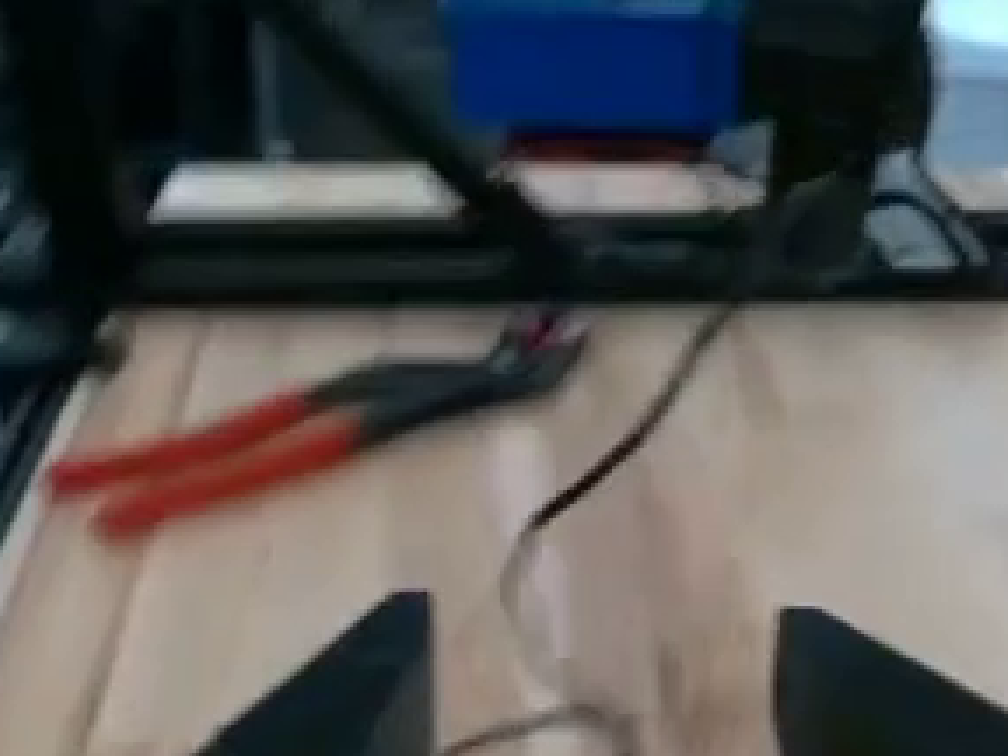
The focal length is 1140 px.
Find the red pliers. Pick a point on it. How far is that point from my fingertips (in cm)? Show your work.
Where the fingertips would meet: pixel (616, 647), depth ~ 10.9 cm
Red pliers: pixel (302, 432), depth ~ 46.8 cm
Ahead = object depth - fingertip depth = 46.8 - 10.9 = 35.9 cm
Right of the fingertips ~ -9.4 cm
Down from the fingertips ~ -2.8 cm
Total distance = sqrt(ahead**2 + right**2 + down**2) = sqrt(35.9**2 + (-9.4)**2 + (-2.8)**2) = 37.2 cm
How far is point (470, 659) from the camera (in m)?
0.37
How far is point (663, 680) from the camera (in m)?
0.36
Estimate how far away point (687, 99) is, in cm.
188.7
